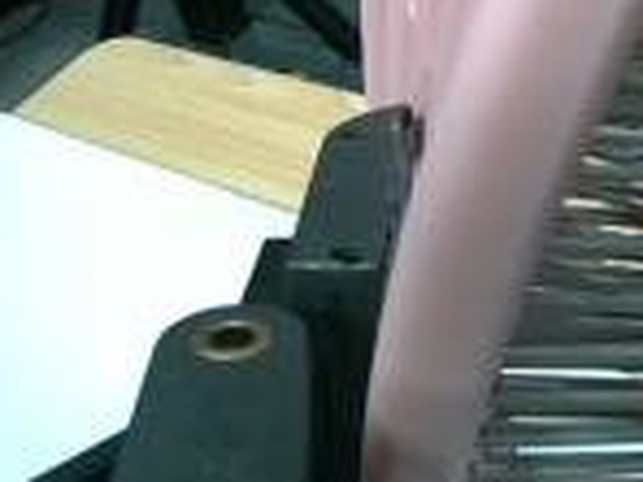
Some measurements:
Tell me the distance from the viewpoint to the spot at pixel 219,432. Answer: Somewhere near 6.6 cm.
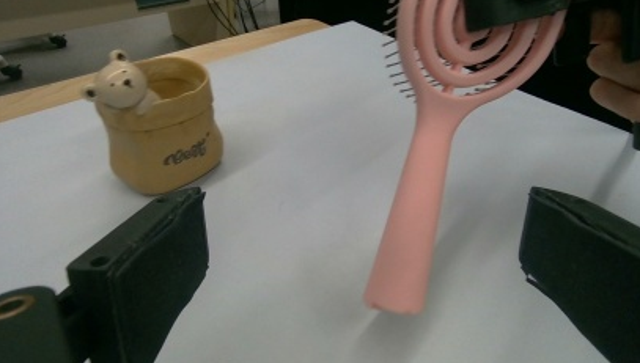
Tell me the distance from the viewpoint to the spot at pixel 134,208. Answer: Somewhere near 25.4 cm.
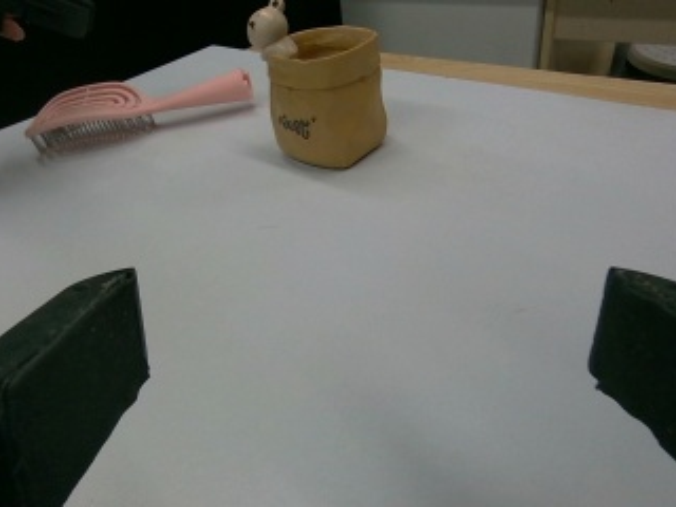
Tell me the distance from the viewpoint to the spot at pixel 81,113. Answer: Somewhere near 41.3 cm.
